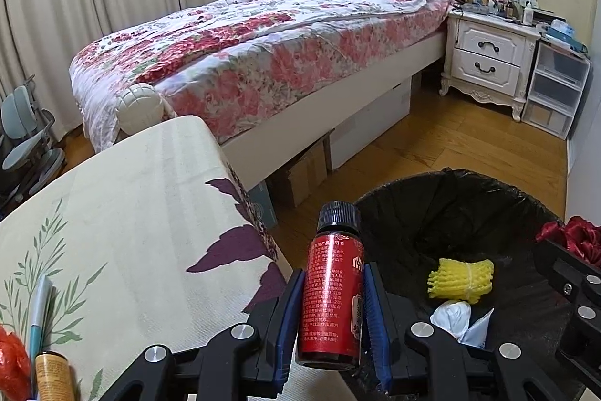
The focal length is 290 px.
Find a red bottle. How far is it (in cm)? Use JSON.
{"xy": [330, 302], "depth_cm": 9.8}
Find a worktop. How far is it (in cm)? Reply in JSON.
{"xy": [115, 217], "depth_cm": 18.5}
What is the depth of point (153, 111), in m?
0.42
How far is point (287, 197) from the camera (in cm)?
100.8
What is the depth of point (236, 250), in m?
0.16
